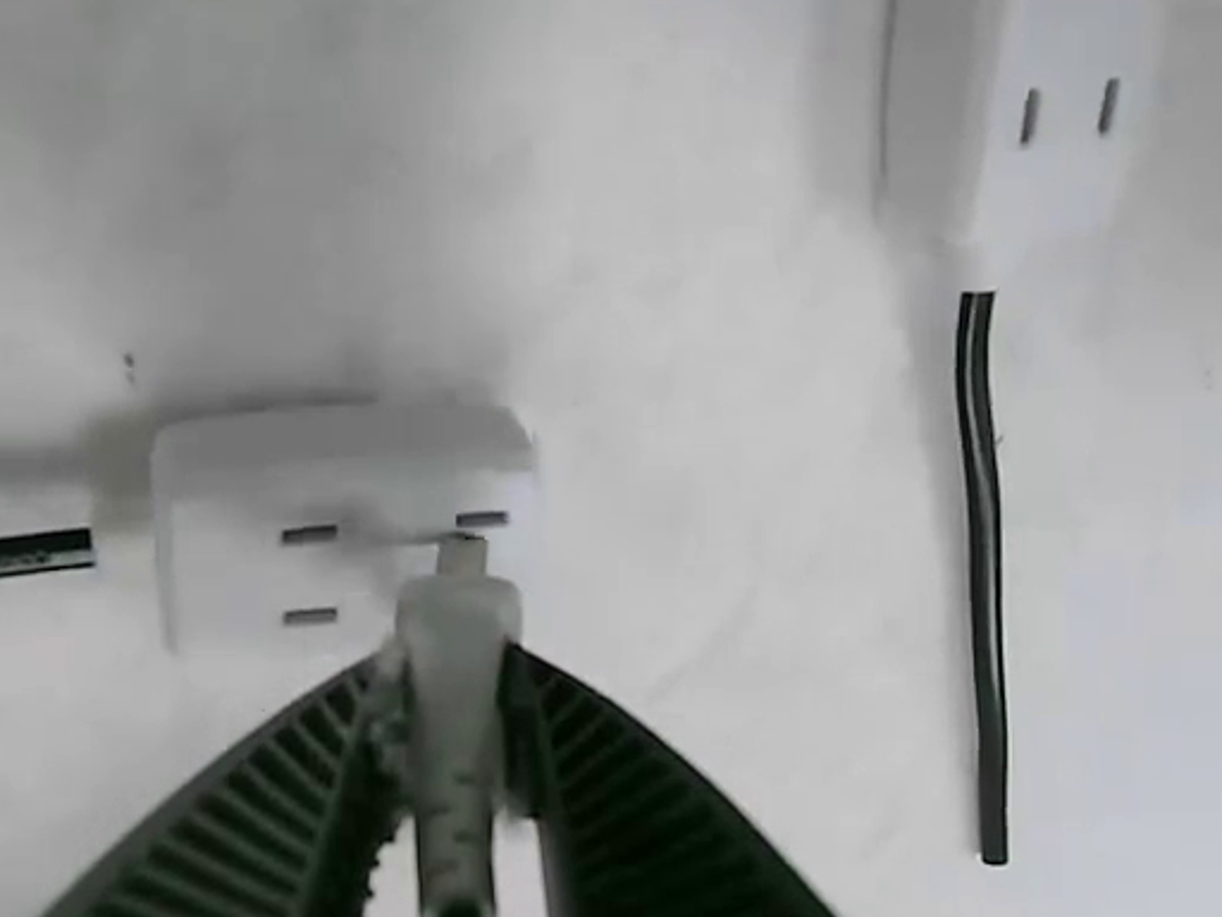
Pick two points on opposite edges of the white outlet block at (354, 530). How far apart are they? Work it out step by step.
Physical size ≈ 5.1 cm
Edges: (156, 530), (533, 530)
Size in pixels = 533 - 156 = 377 px
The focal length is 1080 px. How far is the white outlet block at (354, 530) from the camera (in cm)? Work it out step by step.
Depth = focal length · physical size / size in pixels = 1080 · 5.1 / 377 = 14.6 cm
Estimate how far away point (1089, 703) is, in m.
0.211
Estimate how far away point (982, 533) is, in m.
0.186
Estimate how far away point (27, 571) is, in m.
0.140
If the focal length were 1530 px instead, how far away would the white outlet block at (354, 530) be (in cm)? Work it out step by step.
Depth = focal length · physical size / size in pixels = 1530 · 5.1 / 377 = 20.7 cm
